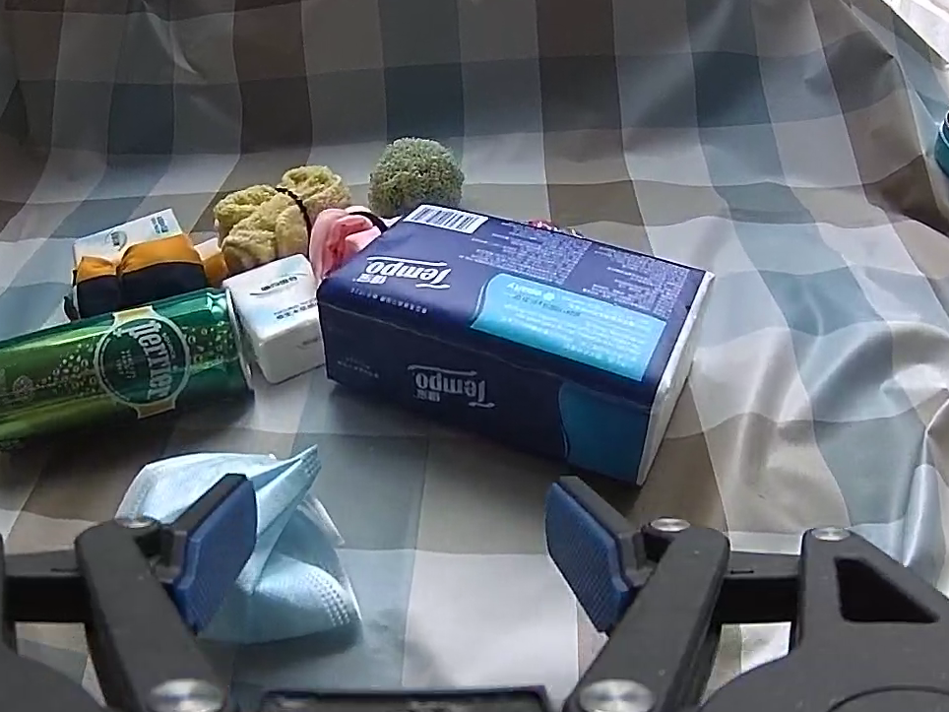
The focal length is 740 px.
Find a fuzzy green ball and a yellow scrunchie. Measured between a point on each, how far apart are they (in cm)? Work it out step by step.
Fuzzy green ball: pixel (415, 174), depth ~ 46.8 cm
Yellow scrunchie: pixel (280, 217), depth ~ 43.0 cm
Gap across the image ~ 8.6 cm
Depth gap = 46.8 - 43.0 = 3.8 cm
Distance = sqrt(gap across the image**2 + depth gap**2) = sqrt(8.6**2 + 3.8**2) = 9.4 cm
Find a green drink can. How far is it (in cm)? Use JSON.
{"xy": [112, 369], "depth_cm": 32.7}
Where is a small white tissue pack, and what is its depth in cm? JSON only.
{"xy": [280, 326], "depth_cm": 36.3}
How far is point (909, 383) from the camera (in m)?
0.321
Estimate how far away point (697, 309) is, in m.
0.309
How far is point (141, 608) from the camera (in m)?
0.072
